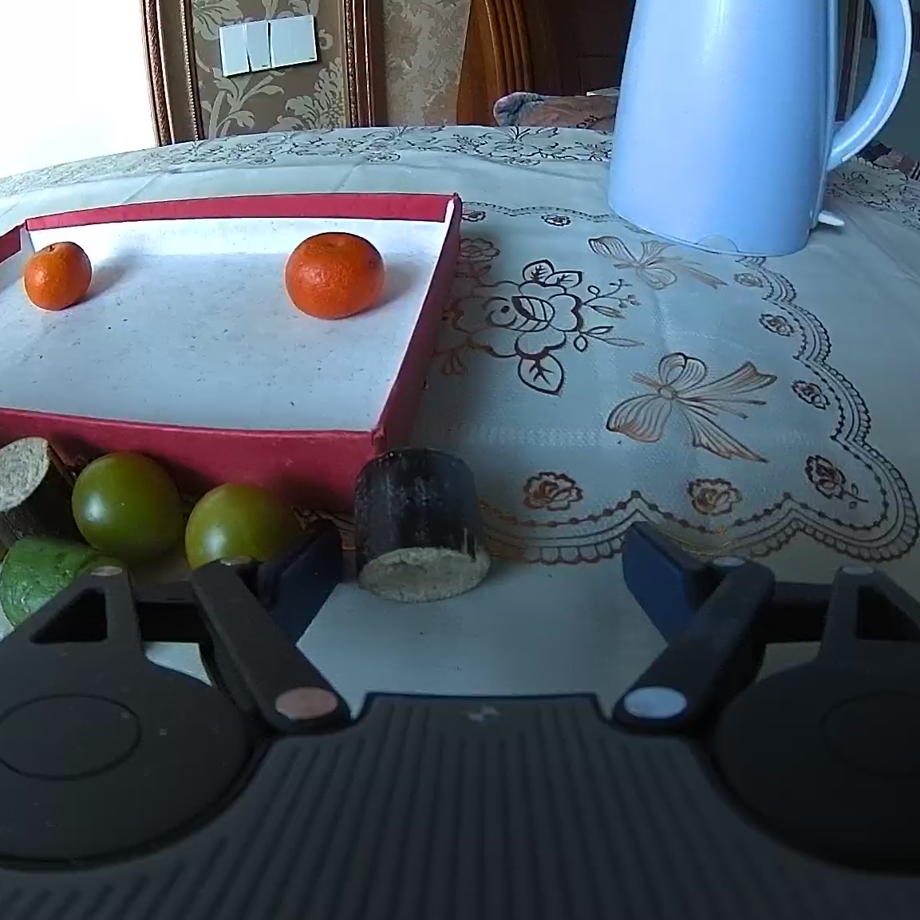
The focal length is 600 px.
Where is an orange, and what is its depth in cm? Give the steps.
Location: (332, 270)
Endpoints: (284, 275), (384, 275)
Apparent span = 384 - 284 = 100 px
Real span ≈ 4.5 cm
Depth = focal length · real span / apparent span = 600 · 4.5 / 100 = 27.0 cm
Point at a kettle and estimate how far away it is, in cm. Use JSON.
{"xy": [727, 136], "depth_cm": 31.0}
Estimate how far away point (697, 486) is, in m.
0.182
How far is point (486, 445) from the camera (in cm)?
20.0
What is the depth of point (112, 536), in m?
0.138
